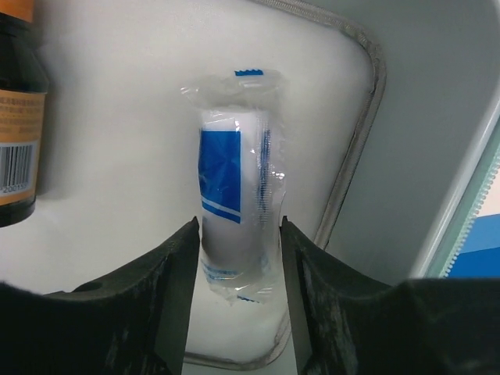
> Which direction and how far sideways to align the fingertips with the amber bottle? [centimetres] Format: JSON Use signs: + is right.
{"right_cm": -9}
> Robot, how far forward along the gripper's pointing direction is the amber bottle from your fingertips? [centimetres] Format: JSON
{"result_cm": 2}
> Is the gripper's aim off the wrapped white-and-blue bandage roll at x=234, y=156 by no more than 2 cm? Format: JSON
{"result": false}
